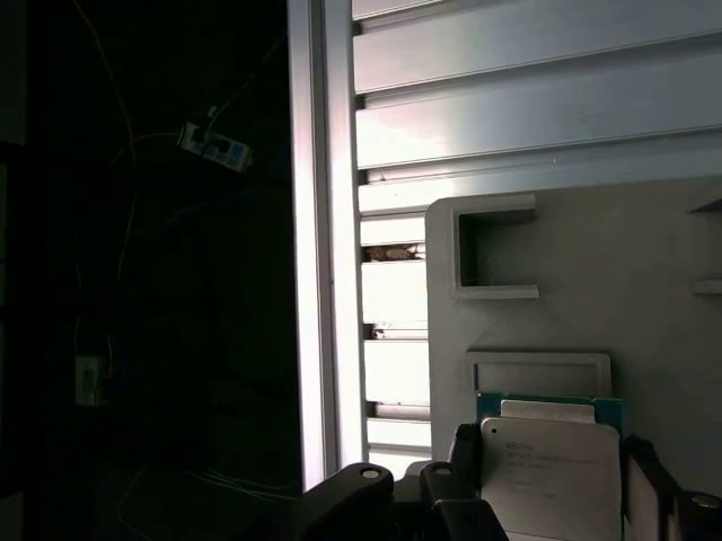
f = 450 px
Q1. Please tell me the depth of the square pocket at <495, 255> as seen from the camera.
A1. Somewhere near 19.7 centimeters.

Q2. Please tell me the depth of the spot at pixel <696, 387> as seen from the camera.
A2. Somewhere near 17.0 centimeters.

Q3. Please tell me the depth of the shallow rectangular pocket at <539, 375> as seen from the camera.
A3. Somewhere near 18.6 centimeters.

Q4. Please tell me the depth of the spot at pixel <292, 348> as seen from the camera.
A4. Somewhere near 115.6 centimeters.

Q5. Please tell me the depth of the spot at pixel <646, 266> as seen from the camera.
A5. Somewhere near 17.6 centimeters.

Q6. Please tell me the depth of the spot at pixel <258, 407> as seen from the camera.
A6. Somewhere near 119.1 centimeters.

